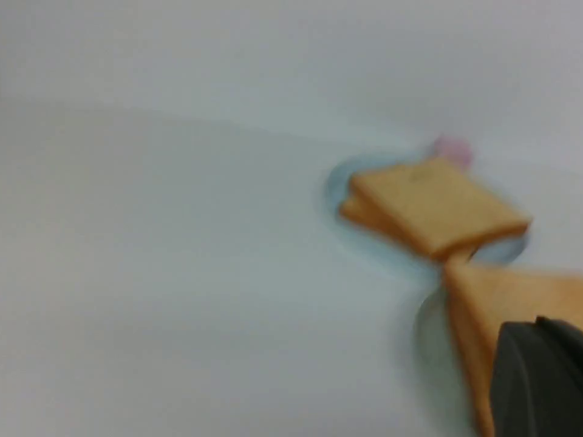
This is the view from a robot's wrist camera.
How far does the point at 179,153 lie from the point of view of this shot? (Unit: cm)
Roughly 53.5cm from the viewpoint.

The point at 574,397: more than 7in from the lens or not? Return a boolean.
false

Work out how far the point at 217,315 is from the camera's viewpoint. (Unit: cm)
I'd estimate 36.6cm.

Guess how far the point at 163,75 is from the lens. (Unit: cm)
55.6cm, roughly.

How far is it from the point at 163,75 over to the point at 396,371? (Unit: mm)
I get 373mm.

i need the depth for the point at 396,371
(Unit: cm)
About 34.6cm from the camera.

